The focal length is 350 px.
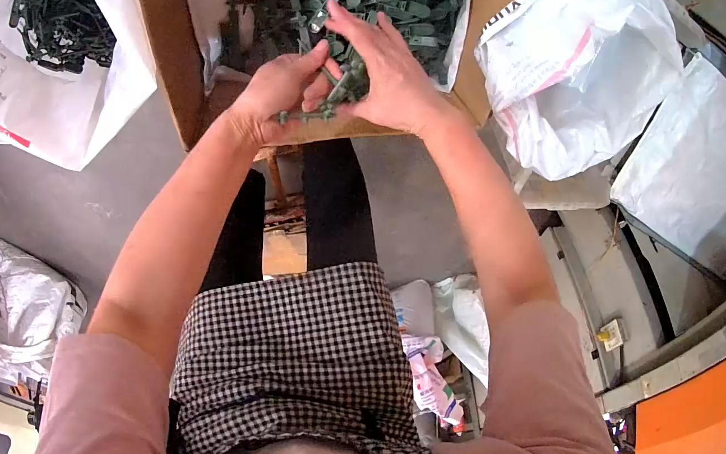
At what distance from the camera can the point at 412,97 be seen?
1.052 feet

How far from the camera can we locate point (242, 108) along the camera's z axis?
29.7 cm

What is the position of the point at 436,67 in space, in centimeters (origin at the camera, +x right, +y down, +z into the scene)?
(14.5, -29.3, 58.5)

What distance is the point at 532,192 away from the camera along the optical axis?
83.3 centimetres

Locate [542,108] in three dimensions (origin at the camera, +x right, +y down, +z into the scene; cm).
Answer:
(36.2, -22.6, 58.8)

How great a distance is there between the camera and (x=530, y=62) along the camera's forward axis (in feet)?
1.269

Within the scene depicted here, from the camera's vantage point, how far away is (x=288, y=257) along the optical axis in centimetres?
85.2

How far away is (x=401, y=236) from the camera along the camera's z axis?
1303 millimetres

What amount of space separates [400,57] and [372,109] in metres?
0.063

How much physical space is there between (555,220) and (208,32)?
123.1 cm

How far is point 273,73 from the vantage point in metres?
0.298

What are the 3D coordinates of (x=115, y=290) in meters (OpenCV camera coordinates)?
(-0.200, 0.055, 0.226)

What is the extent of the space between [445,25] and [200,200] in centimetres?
48.8

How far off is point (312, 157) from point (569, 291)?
96.7 cm

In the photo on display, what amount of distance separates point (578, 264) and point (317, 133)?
42.33 inches

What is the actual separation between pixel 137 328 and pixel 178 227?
93 millimetres

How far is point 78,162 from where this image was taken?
12.89 inches

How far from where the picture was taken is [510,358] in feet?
0.819
